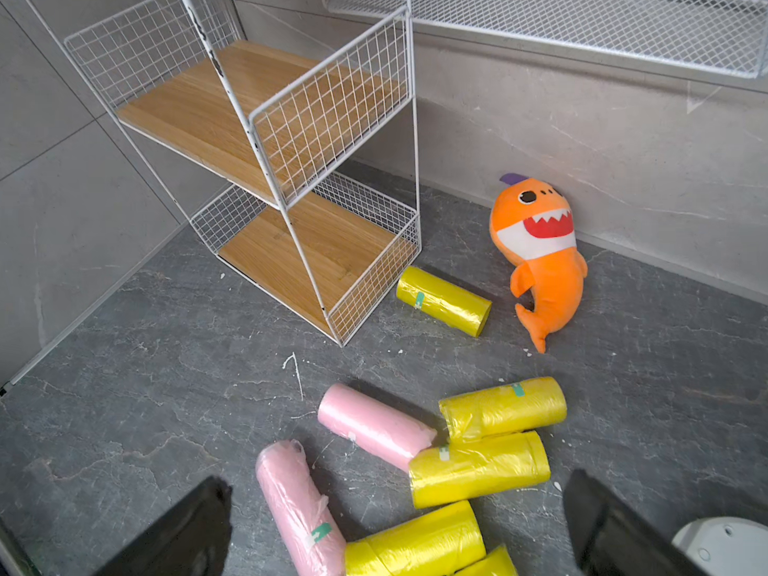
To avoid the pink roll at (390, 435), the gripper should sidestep right.
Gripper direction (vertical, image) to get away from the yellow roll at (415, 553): up.
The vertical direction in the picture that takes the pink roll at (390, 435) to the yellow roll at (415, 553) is down.
